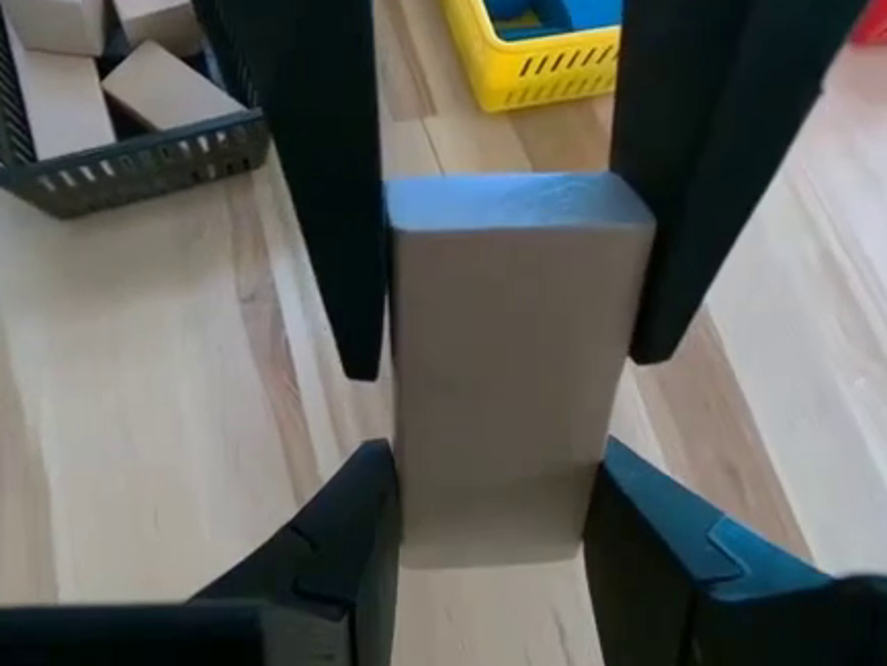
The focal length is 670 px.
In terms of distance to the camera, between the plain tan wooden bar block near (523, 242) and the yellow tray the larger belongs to the yellow tray.
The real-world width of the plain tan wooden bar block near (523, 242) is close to 3 cm.
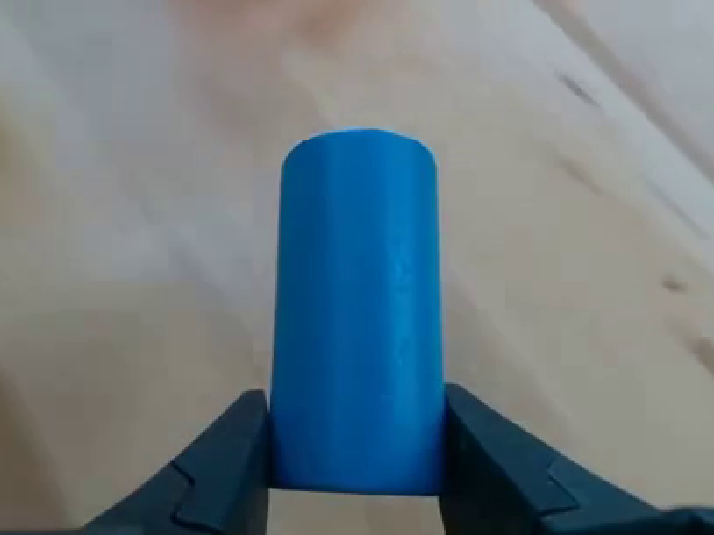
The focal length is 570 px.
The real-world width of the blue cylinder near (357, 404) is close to 3 cm.
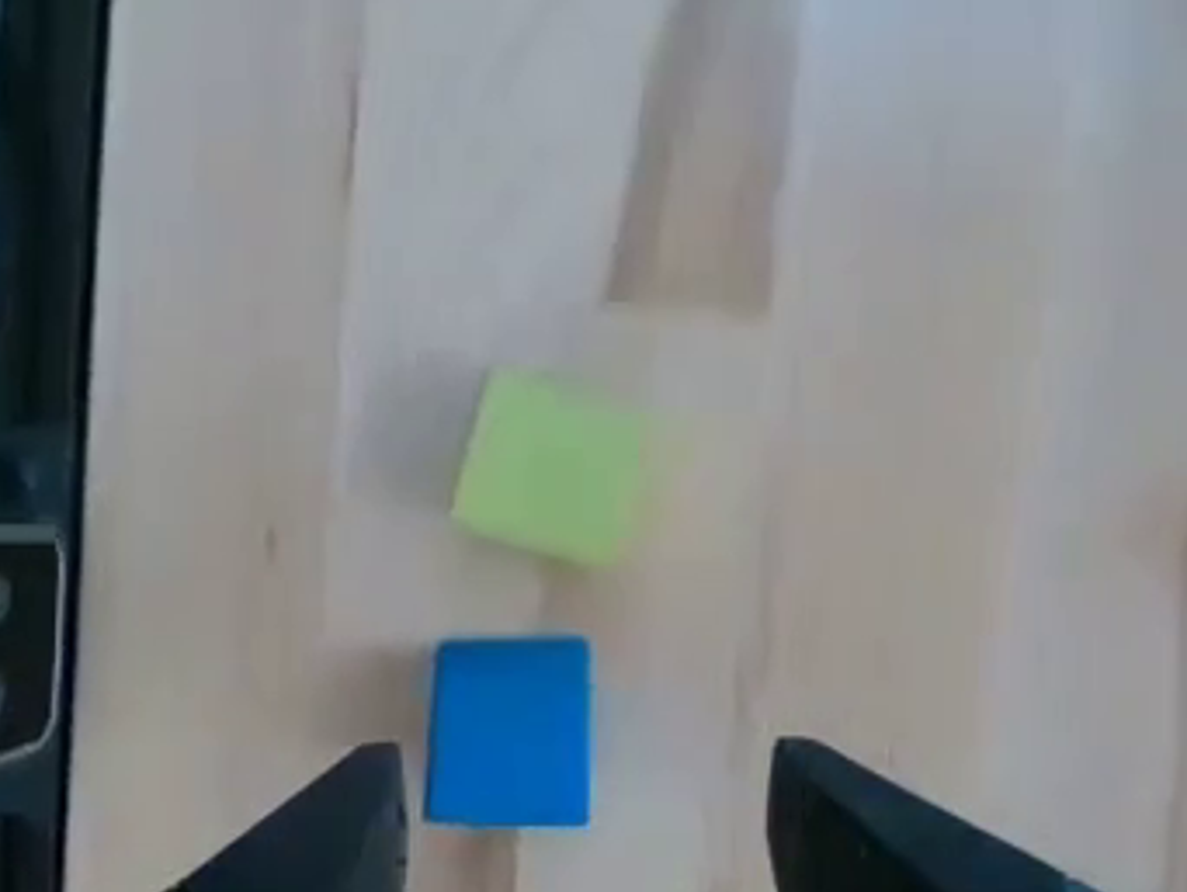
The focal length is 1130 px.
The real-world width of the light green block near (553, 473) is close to 3 cm.
